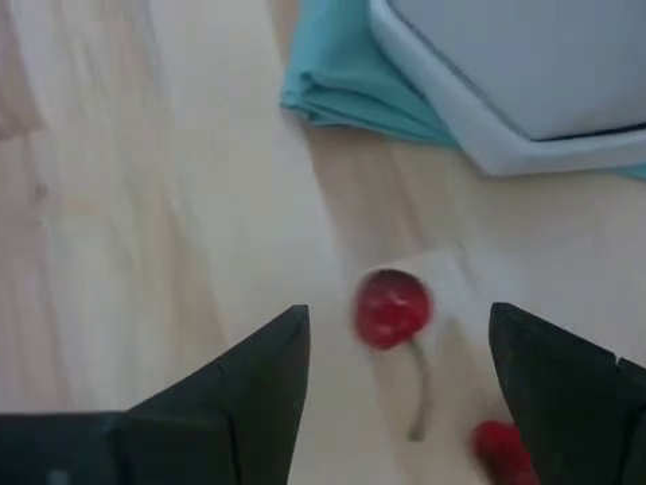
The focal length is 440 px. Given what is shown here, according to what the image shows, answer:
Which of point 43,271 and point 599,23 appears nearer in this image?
point 599,23

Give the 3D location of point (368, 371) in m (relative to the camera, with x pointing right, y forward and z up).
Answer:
(0.015, 0.139, -0.041)

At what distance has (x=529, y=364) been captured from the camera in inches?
3.22

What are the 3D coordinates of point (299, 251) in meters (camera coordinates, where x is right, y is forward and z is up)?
(-0.008, 0.149, -0.003)

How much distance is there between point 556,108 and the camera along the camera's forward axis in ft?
0.35

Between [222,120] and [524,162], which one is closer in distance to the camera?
[524,162]

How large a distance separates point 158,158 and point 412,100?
92 mm

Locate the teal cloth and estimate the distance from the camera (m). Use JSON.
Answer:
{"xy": [358, 93], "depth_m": 0.145}

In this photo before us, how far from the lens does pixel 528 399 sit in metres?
0.08

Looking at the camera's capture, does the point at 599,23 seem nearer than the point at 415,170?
Yes

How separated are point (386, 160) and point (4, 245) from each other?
0.14m

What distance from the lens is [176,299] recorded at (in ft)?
0.49

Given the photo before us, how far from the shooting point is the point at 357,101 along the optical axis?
0.477 ft

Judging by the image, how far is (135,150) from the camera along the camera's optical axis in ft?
0.54

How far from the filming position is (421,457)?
132 millimetres

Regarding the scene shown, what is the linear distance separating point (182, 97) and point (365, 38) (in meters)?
0.07

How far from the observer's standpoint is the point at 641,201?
5.51 inches

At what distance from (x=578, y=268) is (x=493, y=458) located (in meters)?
0.07
